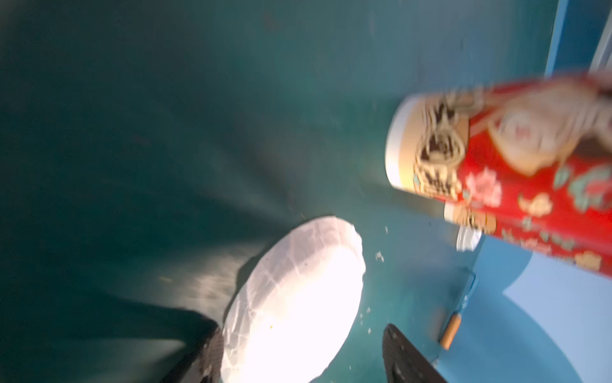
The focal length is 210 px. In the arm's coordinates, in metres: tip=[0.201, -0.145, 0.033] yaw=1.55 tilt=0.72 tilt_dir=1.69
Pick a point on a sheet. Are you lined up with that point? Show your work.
Sheet: pixel (295, 298)
Spot straight below the gripper: (280, 305)
Gap right in the image ~ 0.009 m
Gap up in the image ~ -0.001 m
Image right, in the arm's axes = (cos(yaw), sin(yaw)) = (cos(1.55), sin(1.55)) = (0.021, 1.000)
Image up, in the arm's axes = (-sin(yaw), cos(yaw)) = (-1.000, 0.021)
Move = gap right * image right + gap up * image up = 0.009 * (0.021, 1.000) + (-0.001) * (-1.000, 0.021) = (0.001, 0.009) m
Goal = tip + move = (0.201, -0.145) + (0.001, 0.009) = (0.202, -0.136) m
Distance to move = sqrt(0.001**2 + 0.009**2) = 0.009 m
Lined up (within 0.02 m)? 0.009 < 0.02, so yes
